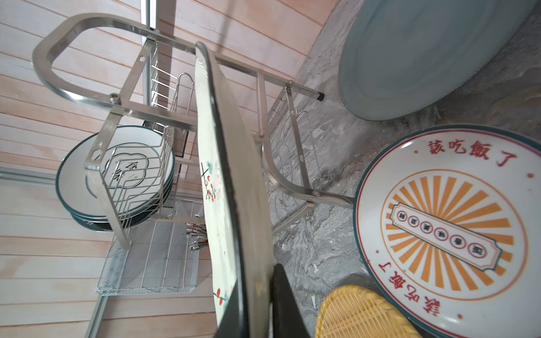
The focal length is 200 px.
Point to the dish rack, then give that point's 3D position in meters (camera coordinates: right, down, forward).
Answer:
[84, 23], at (-0.246, -0.181, 0.240)

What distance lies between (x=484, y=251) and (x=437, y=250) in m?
0.03

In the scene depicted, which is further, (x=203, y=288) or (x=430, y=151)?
(x=203, y=288)

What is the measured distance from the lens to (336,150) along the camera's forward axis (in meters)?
0.36

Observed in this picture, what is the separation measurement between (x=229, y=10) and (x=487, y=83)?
474 mm

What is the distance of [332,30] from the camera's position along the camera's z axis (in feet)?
1.39

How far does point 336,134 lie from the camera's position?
0.36 meters

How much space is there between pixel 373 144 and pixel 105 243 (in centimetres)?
98.0

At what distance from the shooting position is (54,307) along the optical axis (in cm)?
60.5

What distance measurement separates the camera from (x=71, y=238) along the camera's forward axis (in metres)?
0.71

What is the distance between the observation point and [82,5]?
1.319 ft

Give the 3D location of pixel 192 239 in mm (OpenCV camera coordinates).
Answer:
(-318, 268, 778)

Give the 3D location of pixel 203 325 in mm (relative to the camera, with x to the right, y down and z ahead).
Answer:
(-261, 568, 751)

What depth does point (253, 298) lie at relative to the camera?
0.07m

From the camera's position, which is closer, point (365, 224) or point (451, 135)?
point (451, 135)

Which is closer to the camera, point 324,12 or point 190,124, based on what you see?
point 190,124

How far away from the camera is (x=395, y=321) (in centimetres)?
21.1

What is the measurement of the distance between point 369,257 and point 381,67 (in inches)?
9.68
